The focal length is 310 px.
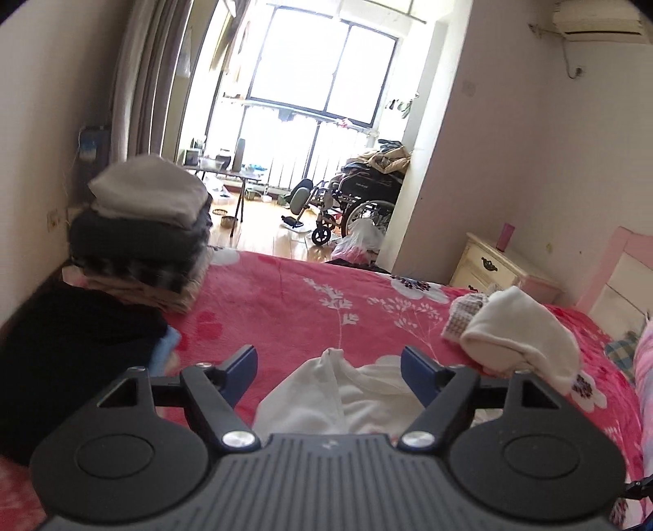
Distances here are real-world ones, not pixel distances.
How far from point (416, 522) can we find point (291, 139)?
334.3cm

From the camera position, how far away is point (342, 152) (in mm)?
3068

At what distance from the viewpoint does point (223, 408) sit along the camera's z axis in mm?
72

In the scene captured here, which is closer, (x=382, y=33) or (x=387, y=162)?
(x=387, y=162)

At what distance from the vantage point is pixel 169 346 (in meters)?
0.36

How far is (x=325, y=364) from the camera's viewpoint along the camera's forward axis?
19.38 inches

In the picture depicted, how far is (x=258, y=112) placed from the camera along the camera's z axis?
281.8 cm

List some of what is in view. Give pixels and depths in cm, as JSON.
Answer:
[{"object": "nightstand", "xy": [494, 266], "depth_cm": 148.4}, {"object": "red floral blanket", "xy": [286, 302], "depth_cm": 64.0}, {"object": "wheelchair", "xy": [359, 200], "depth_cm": 219.8}, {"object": "cream-white garment", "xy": [327, 392], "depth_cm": 43.9}]

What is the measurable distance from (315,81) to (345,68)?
380mm

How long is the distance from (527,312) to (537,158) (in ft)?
5.18

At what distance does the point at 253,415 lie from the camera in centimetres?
36.5

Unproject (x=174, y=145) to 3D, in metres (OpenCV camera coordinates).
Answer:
(-1.022, -0.884, 1.680)

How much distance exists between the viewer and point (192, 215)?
0.51 meters

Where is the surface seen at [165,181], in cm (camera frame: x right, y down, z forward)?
(-32.6, -19.4, 52.3)

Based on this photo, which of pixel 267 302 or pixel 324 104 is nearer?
pixel 267 302

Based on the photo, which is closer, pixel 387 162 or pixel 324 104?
pixel 387 162

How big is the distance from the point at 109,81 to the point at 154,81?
0.936 feet

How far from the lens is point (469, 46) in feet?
4.43
